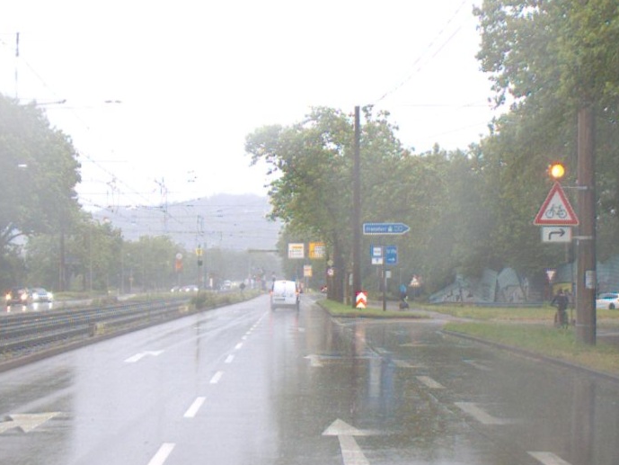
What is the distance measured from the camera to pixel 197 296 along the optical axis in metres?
79.1

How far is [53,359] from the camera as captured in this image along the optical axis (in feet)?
93.0

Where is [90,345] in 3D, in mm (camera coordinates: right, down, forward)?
(-5233, 2582, 34514)

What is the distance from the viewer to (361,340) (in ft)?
254

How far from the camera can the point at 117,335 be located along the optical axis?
40.3m

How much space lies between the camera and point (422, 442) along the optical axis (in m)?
76.7

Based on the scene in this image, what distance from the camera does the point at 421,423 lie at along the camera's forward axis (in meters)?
76.9

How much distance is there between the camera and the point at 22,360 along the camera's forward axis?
88.5 ft

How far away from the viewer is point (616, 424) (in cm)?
3582

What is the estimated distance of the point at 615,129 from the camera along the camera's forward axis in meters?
47.7

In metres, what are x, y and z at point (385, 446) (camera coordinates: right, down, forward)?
(4.06, 10.88, 76.96)
